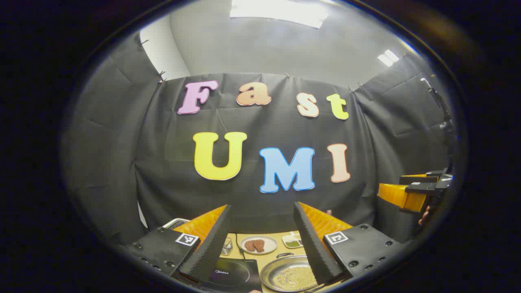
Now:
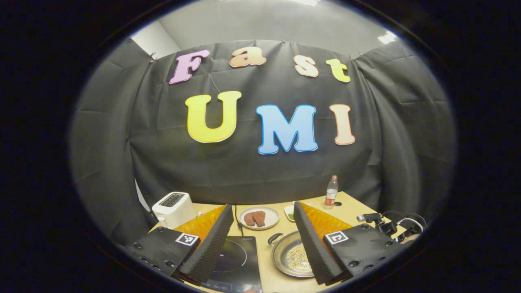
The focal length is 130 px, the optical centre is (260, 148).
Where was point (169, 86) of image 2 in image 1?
[178, 116]
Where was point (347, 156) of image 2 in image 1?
[342, 191]
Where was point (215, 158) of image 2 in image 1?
[220, 193]
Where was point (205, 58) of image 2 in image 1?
[213, 91]
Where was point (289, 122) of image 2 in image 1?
[289, 164]
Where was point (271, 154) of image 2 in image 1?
[272, 192]
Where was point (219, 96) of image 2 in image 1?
[225, 136]
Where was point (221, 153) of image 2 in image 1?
[225, 189]
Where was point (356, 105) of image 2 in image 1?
[352, 141]
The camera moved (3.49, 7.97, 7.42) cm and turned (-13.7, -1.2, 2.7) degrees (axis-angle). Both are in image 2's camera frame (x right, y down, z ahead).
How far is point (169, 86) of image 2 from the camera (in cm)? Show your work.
Match in image 1: (178, 116)
Lens distortion: too large to triangulate
Estimated depth: about 65.1 cm
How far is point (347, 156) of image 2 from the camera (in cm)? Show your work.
Match in image 1: (342, 191)
Lens distortion: too large to triangulate
Estimated depth: about 76.9 cm
